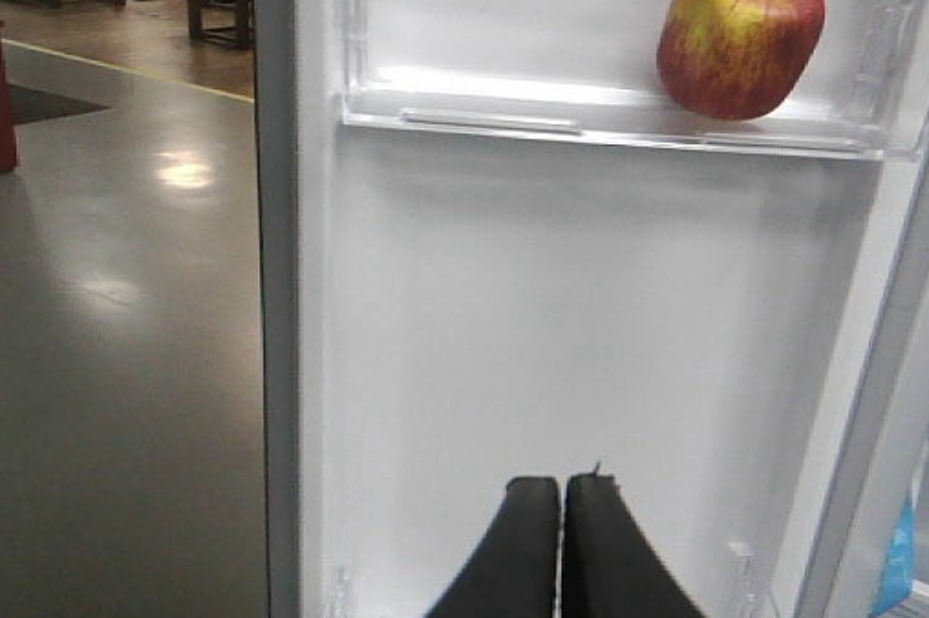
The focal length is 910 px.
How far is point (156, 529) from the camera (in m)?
1.735
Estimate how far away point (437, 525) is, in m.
0.566
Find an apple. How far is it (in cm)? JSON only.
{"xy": [743, 30], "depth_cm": 39.6}
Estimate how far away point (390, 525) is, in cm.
55.9
